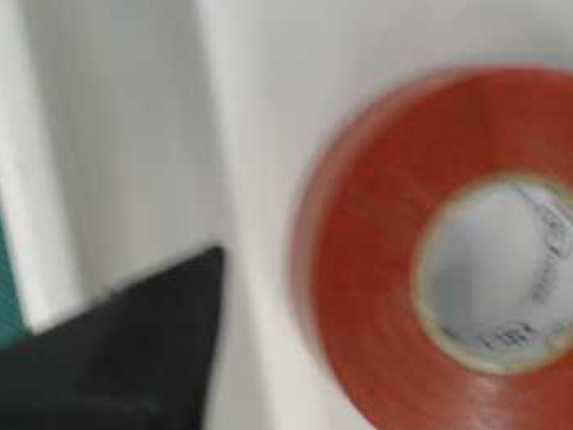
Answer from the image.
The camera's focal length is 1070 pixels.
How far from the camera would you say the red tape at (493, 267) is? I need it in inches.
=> 8 inches
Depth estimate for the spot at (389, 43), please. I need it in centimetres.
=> 20 centimetres
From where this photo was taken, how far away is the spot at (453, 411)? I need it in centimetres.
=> 20 centimetres
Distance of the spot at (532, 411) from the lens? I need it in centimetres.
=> 20 centimetres
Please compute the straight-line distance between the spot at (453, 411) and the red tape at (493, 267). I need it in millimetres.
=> 28 millimetres
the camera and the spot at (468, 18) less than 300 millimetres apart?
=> yes
